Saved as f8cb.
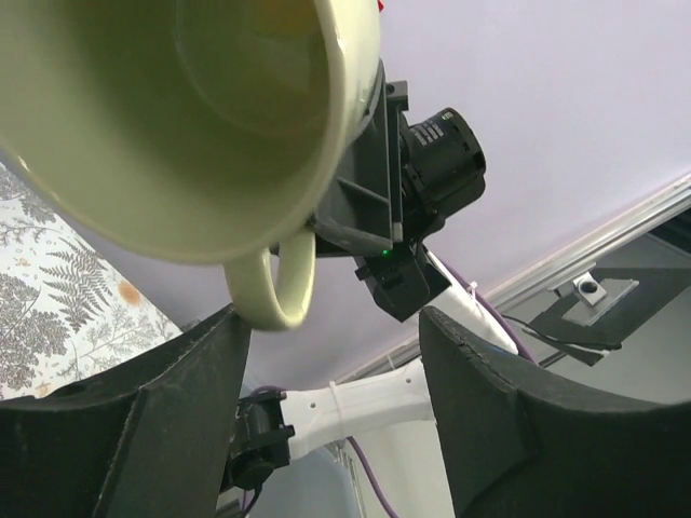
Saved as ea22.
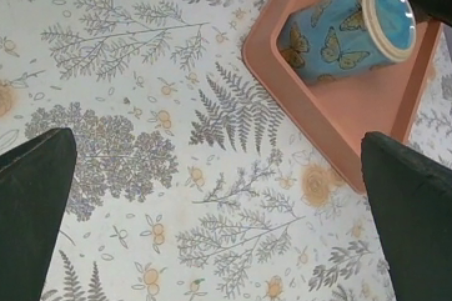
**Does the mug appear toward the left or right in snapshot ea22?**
right

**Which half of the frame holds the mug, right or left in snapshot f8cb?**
left

